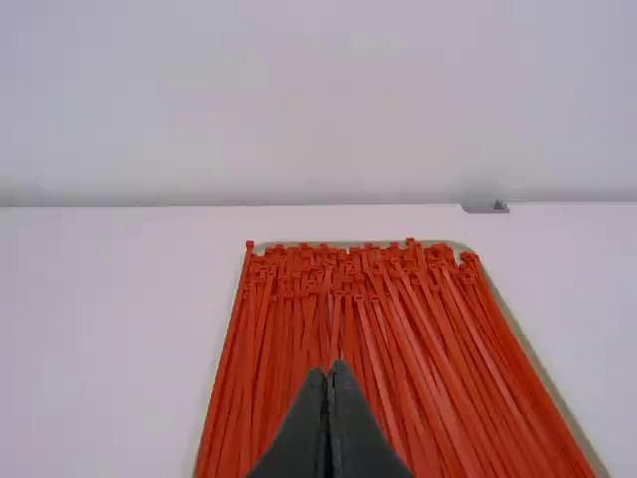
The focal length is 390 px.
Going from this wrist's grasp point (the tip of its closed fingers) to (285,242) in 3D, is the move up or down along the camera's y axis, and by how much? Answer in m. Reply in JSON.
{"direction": "up", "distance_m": 0.035}

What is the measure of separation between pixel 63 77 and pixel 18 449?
43.3 centimetres

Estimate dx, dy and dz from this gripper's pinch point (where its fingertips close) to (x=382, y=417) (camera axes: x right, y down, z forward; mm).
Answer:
(39, 89, 178)

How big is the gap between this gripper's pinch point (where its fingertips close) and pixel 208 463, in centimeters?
20.2

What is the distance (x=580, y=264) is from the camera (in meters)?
0.446

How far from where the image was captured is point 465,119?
0.536m

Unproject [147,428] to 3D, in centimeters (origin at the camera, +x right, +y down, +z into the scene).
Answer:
(-12.6, 13.1, 27.0)

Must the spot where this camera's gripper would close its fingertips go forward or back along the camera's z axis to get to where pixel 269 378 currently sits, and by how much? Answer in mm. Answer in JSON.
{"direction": "forward", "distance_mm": 208}

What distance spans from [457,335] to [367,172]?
0.299m

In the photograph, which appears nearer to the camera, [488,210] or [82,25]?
[82,25]

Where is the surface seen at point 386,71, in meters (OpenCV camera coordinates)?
(0.077, -0.222, 0.500)

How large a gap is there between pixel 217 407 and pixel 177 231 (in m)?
0.278

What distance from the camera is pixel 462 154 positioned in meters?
0.562

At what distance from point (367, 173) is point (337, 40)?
18.2 centimetres

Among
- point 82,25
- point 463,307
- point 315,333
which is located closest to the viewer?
point 315,333

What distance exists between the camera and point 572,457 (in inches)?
9.97

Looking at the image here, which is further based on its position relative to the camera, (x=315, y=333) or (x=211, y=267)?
(x=211, y=267)

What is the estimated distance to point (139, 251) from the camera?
456 mm

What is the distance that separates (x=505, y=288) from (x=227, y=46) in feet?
1.415

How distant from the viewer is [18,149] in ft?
1.737

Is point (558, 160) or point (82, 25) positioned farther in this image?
point (558, 160)

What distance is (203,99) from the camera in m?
0.508

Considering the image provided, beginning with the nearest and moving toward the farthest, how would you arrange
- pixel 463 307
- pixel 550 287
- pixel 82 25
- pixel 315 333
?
pixel 315 333 < pixel 463 307 < pixel 550 287 < pixel 82 25

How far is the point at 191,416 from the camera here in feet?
0.913

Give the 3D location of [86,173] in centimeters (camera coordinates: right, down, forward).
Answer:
(-34.5, -9.9, 55.2)

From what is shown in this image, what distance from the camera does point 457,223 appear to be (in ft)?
1.719

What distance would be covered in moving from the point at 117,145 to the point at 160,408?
395mm
